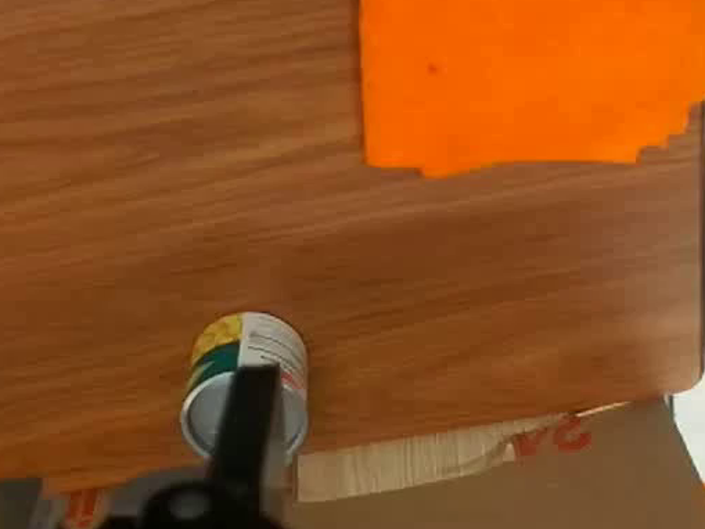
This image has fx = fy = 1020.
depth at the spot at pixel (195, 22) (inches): 18.8
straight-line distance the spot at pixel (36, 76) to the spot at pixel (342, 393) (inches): 9.5
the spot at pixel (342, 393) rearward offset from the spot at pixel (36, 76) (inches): 4.0
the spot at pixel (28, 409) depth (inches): 23.3
